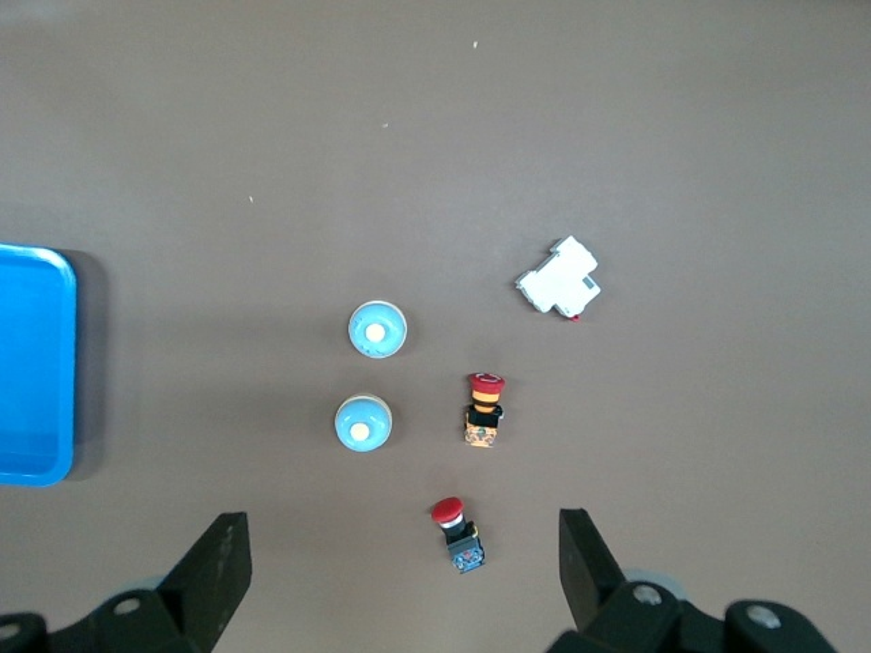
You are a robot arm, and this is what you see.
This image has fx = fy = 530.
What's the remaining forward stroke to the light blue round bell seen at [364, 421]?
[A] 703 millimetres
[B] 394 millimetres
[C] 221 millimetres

[B]

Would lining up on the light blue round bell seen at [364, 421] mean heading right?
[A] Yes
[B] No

[B]

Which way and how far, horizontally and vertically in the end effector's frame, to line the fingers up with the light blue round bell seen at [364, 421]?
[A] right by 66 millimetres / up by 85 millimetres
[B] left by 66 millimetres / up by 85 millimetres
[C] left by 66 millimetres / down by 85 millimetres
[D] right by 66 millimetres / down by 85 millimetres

[C]

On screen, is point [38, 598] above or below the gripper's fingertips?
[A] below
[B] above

[A]

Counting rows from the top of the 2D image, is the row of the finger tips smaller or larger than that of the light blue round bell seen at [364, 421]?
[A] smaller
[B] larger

[B]

